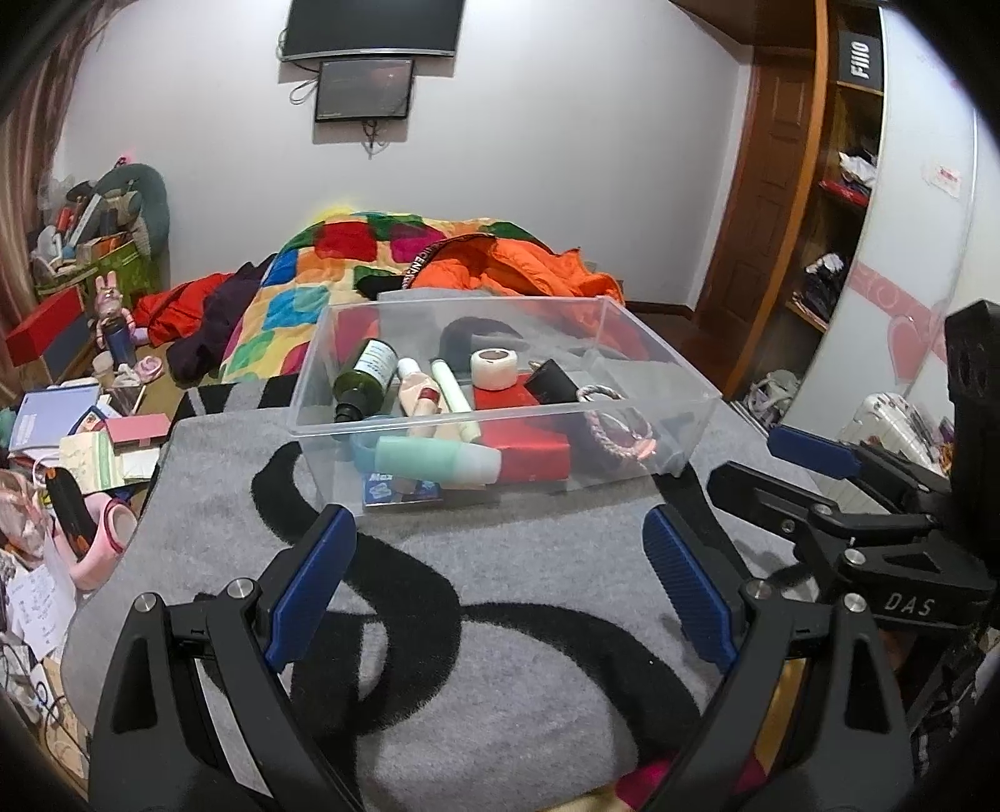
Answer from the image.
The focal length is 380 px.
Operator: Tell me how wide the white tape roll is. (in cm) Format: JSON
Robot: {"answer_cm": 3.9}
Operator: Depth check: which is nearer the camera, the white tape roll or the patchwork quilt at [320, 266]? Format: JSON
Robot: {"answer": "white tape roll"}
